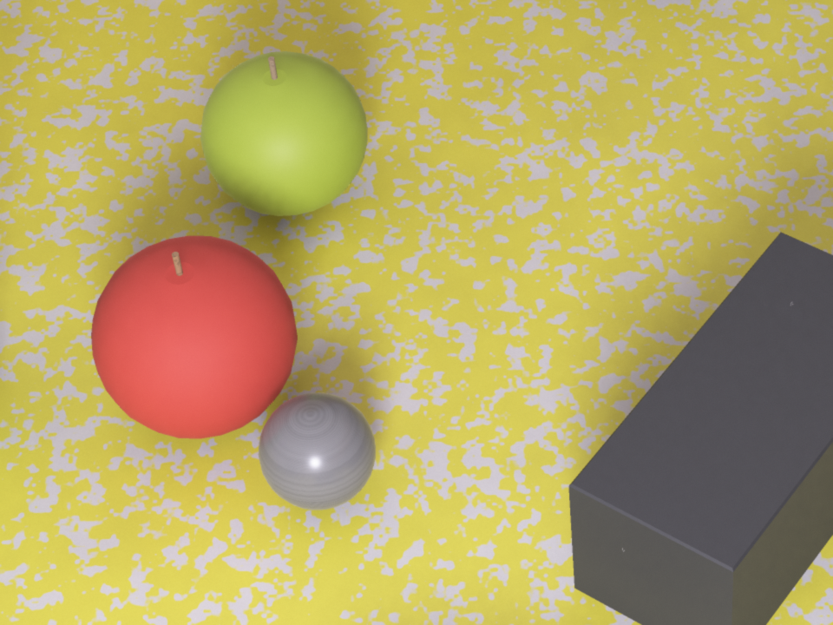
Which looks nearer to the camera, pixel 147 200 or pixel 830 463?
pixel 830 463

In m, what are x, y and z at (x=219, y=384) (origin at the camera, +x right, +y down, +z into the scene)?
(-0.071, 0.026, 0.855)

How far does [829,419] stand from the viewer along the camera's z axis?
804 millimetres

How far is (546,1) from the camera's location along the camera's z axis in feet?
3.440

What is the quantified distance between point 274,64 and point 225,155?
0.041 metres

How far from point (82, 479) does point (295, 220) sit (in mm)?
149

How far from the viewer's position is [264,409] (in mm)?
880

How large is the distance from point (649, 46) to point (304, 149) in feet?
0.589

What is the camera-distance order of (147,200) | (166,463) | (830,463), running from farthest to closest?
(147,200) → (166,463) → (830,463)

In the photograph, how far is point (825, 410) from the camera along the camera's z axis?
2.645 ft

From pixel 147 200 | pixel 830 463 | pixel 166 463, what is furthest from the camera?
pixel 147 200

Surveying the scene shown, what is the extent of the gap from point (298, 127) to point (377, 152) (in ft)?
0.236

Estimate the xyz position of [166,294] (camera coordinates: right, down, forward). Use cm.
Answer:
(-9.0, -0.6, 85.6)

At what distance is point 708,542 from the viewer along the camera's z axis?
77.4 cm

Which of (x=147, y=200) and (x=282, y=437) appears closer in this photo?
(x=282, y=437)

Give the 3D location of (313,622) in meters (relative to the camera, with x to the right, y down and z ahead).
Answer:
(-0.036, 0.110, 0.840)

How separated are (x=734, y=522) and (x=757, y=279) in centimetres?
10.8

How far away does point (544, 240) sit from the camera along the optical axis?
95.3 centimetres

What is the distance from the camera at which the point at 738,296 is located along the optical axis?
843 millimetres

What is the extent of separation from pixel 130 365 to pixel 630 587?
197mm

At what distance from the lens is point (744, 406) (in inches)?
31.90

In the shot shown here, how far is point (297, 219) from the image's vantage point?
97.3cm

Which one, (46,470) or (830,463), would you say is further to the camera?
(46,470)
